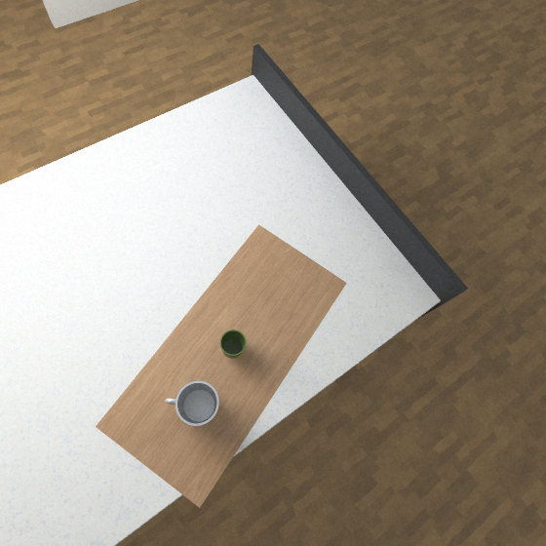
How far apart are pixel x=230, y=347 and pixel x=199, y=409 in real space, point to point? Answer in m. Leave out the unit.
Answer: 0.165
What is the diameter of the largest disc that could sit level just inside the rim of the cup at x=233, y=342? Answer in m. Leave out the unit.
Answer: 0.057
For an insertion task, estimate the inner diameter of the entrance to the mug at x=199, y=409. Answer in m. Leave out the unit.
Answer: 0.086
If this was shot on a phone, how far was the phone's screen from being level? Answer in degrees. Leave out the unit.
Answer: 22
